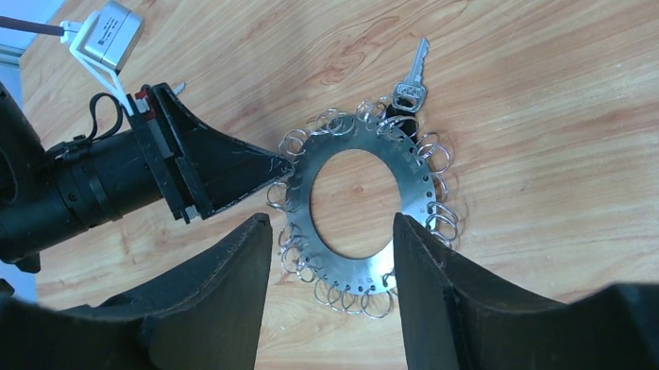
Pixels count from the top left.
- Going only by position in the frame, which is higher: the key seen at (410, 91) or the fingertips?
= the key seen at (410, 91)
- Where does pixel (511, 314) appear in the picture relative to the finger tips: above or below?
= below
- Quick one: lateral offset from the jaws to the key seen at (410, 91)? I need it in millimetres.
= right: 62
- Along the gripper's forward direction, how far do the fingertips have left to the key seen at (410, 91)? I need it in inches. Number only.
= 6.0
